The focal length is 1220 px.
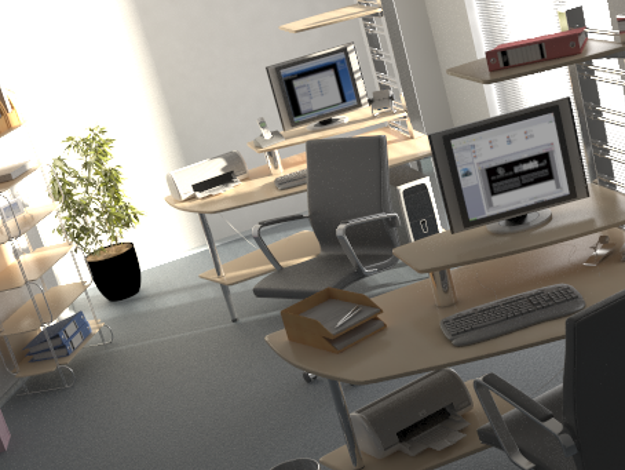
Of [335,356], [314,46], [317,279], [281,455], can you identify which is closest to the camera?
[335,356]

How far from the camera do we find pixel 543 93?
733 cm

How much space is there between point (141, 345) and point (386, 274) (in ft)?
4.83

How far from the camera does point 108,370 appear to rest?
683 centimetres

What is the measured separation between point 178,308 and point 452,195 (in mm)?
3499

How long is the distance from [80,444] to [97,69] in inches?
123

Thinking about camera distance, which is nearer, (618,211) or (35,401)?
(618,211)

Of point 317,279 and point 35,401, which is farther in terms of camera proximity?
point 35,401

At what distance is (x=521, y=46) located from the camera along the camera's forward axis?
4.15 m

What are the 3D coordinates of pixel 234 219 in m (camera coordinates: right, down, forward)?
(-0.55, -0.10, 8.69)

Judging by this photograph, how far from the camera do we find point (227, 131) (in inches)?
336

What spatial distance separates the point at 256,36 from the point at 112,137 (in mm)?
1194

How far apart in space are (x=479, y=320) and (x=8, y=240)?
3.26 m

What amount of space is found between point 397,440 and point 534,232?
89 cm

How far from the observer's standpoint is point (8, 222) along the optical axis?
266 inches

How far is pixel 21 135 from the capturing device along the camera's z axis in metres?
8.22

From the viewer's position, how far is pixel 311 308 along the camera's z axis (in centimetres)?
446

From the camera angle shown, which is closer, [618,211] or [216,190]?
[618,211]

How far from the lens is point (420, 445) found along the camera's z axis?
4309 millimetres

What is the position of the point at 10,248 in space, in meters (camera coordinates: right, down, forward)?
(-1.72, 0.08, 7.08)

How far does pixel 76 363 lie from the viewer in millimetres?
7088

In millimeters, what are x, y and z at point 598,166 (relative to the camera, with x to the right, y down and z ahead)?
(1092, -263, 4636)

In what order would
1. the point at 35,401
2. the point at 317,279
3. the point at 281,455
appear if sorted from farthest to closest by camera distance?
the point at 35,401 → the point at 317,279 → the point at 281,455
